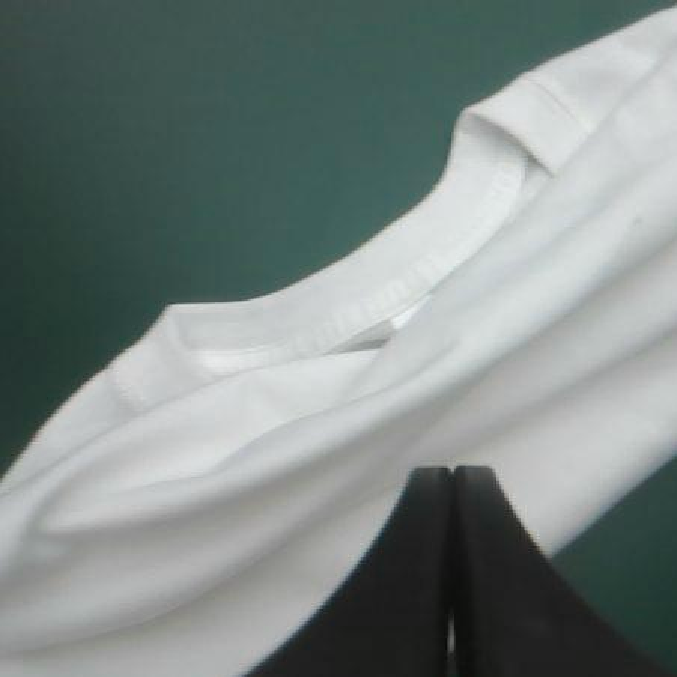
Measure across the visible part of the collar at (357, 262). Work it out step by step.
Actual span: about 15.8 cm
Edges: (138, 406), (528, 151)
Apparent span = sqrt((528 - 138)^2 + (406 - 151)^2) = 466 px
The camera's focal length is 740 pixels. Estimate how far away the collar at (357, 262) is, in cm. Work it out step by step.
Depth = focal length * actual span / apparent span = 740 * 15.8 / 466 = 25.1 cm
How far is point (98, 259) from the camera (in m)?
0.250
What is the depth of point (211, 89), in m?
0.260
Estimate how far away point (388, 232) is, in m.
0.256
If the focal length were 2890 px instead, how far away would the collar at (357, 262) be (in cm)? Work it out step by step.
Depth = focal length * actual span / apparent span = 2890 * 15.8 / 466 = 98.0 cm
